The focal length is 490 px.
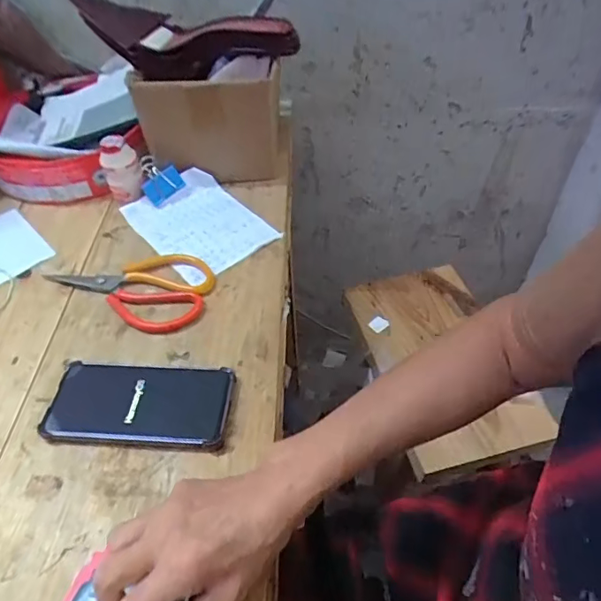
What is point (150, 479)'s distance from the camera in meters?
0.41

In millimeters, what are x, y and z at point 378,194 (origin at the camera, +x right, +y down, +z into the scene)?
(160, -216, 1006)

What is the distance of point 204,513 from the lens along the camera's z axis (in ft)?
1.06

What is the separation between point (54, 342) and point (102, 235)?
0.17 metres

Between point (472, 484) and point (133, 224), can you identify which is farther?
point (133, 224)

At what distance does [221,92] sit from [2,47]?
1.444ft

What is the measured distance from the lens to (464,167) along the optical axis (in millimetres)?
933

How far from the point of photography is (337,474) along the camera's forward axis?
34.5cm

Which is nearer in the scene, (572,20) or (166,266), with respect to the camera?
(166,266)

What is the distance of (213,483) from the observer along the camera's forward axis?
1.153 feet

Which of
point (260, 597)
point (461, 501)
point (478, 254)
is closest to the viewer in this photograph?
point (260, 597)

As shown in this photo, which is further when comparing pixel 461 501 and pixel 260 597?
pixel 461 501

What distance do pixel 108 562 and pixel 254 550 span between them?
92 millimetres

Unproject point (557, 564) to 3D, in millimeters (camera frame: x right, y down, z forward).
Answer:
(122, 125, 234)

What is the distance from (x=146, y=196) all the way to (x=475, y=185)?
61.8cm

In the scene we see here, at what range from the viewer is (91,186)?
67.2 centimetres

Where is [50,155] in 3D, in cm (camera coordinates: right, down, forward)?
(-34.3, -19.9, 67.6)

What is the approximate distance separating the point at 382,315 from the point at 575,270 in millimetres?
498

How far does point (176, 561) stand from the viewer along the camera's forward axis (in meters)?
0.30

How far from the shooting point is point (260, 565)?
321mm

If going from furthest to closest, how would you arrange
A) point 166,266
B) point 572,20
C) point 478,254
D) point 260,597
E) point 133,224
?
1. point 478,254
2. point 572,20
3. point 133,224
4. point 166,266
5. point 260,597

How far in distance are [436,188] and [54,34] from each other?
0.73 meters

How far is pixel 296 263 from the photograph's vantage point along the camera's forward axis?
43.70 inches
